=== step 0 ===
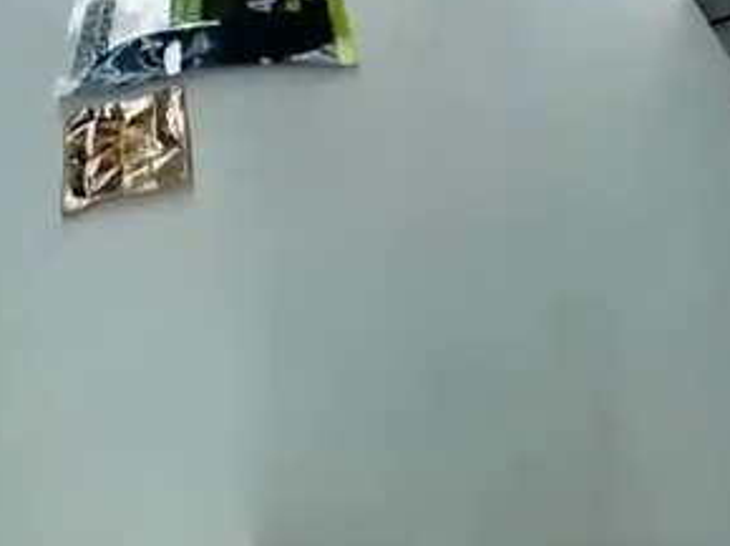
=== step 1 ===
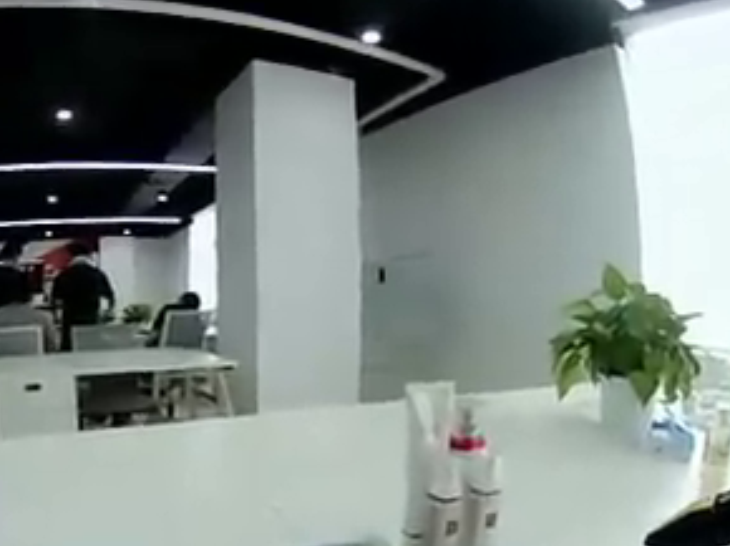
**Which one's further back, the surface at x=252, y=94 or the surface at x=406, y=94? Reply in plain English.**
The surface at x=406, y=94, it's more distant.

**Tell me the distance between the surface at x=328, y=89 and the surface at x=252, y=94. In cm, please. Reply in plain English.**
Best guess: 49.1 centimetres.

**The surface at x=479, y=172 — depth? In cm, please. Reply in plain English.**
I'd say 336.7 centimetres.

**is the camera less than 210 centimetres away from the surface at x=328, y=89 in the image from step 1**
no

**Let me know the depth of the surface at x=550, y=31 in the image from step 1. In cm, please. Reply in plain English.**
Looks like 292.2 centimetres.

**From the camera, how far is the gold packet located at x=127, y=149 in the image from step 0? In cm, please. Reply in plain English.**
I'd say 22.3 centimetres.

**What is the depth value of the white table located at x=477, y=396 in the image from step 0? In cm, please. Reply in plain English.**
It's roughly 20.0 centimetres from the lens.

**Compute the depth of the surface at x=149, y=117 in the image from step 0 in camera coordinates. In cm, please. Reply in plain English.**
Approximately 23.2 centimetres.

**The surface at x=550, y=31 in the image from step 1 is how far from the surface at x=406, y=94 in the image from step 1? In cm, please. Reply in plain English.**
Roughly 119.7 centimetres.

